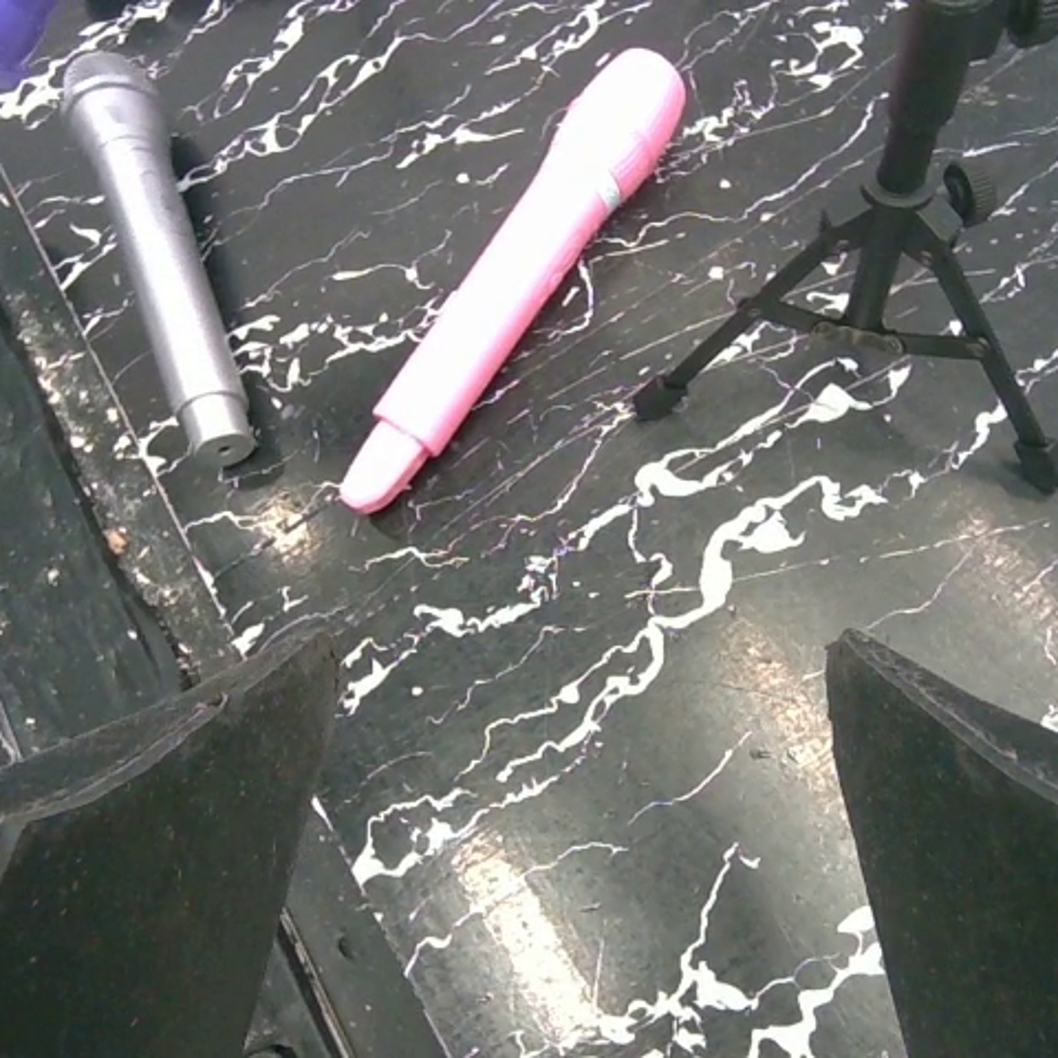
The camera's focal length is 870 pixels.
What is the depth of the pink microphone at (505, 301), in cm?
37.5
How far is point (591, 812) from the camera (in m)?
0.310
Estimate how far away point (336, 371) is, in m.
0.391
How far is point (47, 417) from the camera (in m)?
0.413
